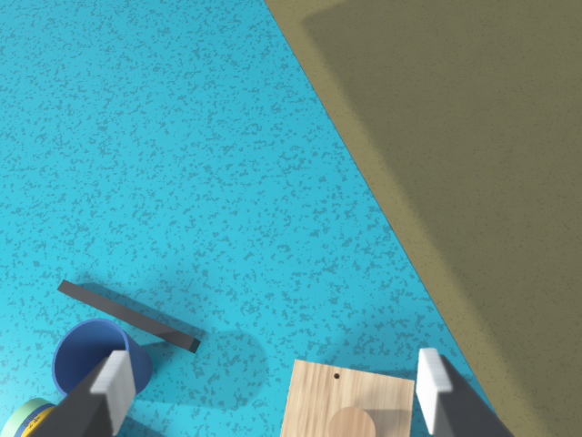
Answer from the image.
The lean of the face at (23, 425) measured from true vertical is 79°.
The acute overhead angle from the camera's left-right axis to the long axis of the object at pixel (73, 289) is 24°.
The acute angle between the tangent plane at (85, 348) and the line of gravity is 9°.
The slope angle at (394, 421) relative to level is 0°.
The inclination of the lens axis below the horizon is 62°.
